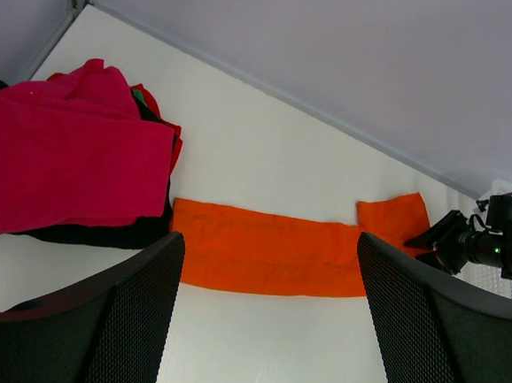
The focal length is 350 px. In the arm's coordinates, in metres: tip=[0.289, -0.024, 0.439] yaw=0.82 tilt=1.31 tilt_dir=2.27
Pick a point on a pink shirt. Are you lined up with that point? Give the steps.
Pink shirt: pixel (74, 161)
Going straight down, the gripper lands at: (155, 315)
Error right in the picture: about -0.130 m
Error up in the picture: about 0.169 m
Picture right, in the arm's axes = (cos(yaw), sin(yaw)) = (cos(0.82), sin(0.82)) = (0.682, 0.731)
Picture up, in the arm's axes = (-sin(yaw), cos(yaw)) = (-0.731, 0.682)
Move = error right * picture right + error up * picture up = -0.130 * (0.682, 0.731) + 0.169 * (-0.731, 0.682) = (-0.212, 0.020) m
New position = tip + move = (0.289, -0.024) + (-0.212, 0.020) = (0.077, -0.004) m
Distance to move = sqrt((-0.212)^2 + 0.020^2) = 0.213 m
Lined up (within 0.02 m)? 0.213 >= 0.02, so no
